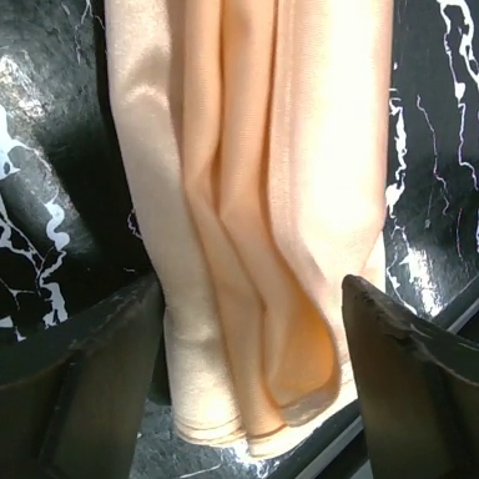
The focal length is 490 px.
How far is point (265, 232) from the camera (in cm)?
14.0
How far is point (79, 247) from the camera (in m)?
0.137
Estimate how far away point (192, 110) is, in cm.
12.9
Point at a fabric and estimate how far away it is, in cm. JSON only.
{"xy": [250, 31], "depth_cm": 12.7}
